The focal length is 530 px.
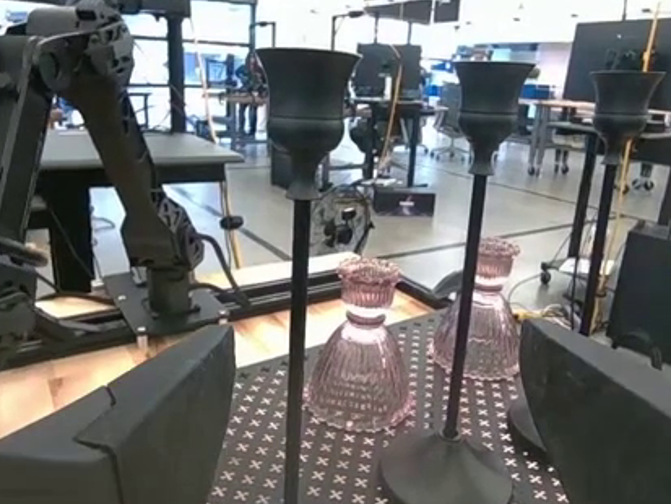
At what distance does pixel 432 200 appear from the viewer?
15.398ft

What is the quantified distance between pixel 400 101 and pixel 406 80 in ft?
0.697

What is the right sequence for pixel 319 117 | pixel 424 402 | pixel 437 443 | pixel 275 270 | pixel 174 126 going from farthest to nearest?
pixel 174 126 → pixel 275 270 → pixel 424 402 → pixel 437 443 → pixel 319 117

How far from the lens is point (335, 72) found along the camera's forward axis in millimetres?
162

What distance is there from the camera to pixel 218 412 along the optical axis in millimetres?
91

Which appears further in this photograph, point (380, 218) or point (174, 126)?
point (380, 218)

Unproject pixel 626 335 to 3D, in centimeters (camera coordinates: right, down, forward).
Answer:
(134.4, 38.7, 242.7)

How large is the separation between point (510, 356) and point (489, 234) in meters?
3.899

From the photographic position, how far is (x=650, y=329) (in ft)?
7.842

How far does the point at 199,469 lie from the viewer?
0.273ft

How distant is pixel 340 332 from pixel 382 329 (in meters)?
0.027

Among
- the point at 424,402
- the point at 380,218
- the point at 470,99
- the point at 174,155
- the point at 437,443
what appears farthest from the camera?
the point at 380,218

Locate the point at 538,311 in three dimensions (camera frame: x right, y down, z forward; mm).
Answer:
(1090, 318, 2827)

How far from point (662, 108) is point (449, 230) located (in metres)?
1.961

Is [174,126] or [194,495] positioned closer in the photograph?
[194,495]

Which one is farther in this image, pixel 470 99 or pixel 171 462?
pixel 470 99

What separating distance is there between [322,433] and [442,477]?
7.9cm

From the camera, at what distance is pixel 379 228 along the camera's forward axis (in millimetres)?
4236

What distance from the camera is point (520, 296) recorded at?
118.90 inches

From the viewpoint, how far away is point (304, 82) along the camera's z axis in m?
0.160

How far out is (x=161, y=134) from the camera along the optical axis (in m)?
1.517

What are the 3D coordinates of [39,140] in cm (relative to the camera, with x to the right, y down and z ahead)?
(-22.0, -8.3, 38.9)

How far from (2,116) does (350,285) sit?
27.1 cm
